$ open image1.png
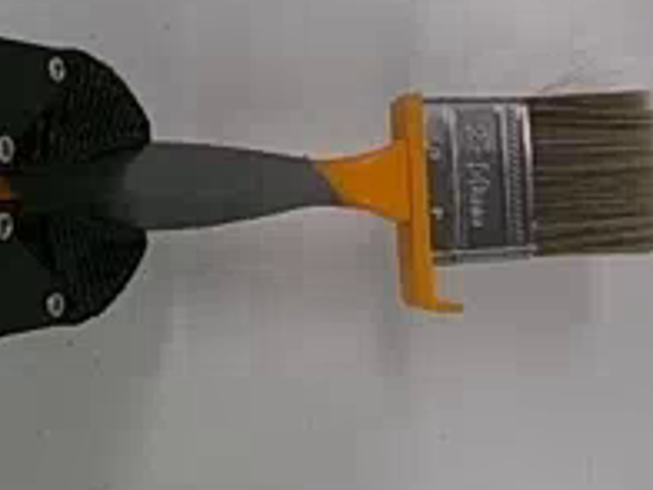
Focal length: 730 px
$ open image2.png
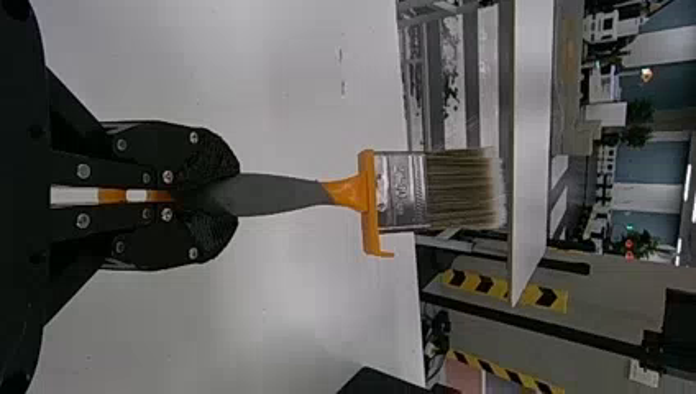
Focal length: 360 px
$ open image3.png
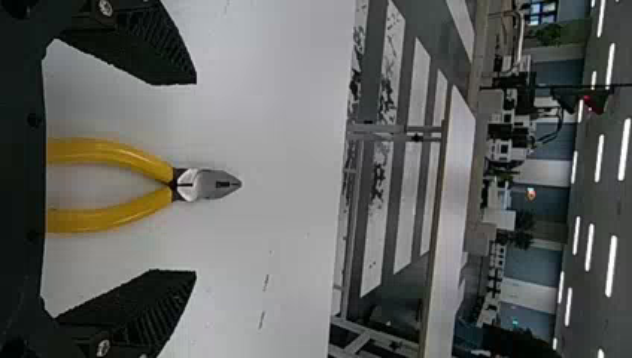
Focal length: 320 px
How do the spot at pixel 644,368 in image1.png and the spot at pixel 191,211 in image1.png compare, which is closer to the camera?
The spot at pixel 191,211 in image1.png is closest.

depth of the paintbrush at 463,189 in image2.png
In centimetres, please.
Around 21.7 centimetres.

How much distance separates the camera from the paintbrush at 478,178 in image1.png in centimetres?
Somewhere near 20.9 centimetres.

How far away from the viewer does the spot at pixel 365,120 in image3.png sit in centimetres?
Looks like 221.8 centimetres.

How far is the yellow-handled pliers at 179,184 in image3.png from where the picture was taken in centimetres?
I'd estimate 21.3 centimetres.

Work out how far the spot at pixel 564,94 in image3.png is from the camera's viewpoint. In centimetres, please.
Somewhere near 511.4 centimetres.

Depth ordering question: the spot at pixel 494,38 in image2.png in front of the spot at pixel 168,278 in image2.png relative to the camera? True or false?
false

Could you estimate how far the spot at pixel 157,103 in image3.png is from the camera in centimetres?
Close to 20.7 centimetres.

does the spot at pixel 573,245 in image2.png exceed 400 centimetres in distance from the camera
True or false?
false

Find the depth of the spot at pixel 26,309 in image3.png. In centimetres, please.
That's 11.0 centimetres.

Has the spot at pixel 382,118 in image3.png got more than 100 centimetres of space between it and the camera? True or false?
true

